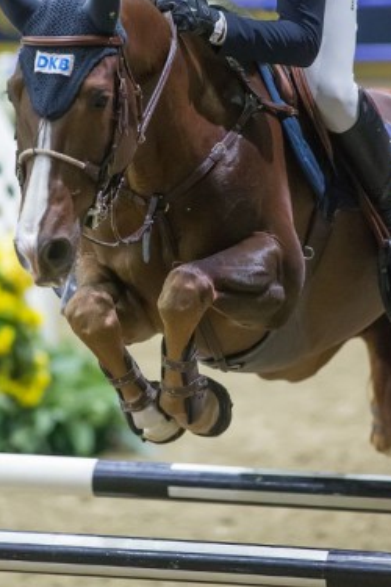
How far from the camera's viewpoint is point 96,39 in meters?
6.59

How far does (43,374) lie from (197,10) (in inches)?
257

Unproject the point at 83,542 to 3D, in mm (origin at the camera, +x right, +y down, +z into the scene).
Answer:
(-251, 558, 7131)

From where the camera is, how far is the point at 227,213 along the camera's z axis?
24.4 ft

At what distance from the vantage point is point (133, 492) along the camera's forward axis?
25.3 ft

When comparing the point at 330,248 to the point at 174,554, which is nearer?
the point at 174,554

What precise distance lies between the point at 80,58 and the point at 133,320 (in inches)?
48.2

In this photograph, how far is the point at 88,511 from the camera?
12.4 m

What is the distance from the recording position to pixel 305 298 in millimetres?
8346

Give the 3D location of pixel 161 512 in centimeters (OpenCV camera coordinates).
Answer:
(-13, 85, 1233)

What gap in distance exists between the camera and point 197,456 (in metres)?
13.4

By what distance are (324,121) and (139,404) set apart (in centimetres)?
101

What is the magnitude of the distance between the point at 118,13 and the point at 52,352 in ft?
25.6

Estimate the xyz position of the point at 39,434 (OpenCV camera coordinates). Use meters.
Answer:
(-0.64, 0.58, 13.08)

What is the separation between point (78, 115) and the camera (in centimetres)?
652

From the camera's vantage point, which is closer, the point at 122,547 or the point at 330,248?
the point at 122,547

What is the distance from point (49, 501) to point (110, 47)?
603 cm

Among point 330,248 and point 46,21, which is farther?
point 330,248

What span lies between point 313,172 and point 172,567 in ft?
4.70

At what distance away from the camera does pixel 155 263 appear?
750 centimetres

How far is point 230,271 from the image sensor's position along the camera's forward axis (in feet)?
23.7
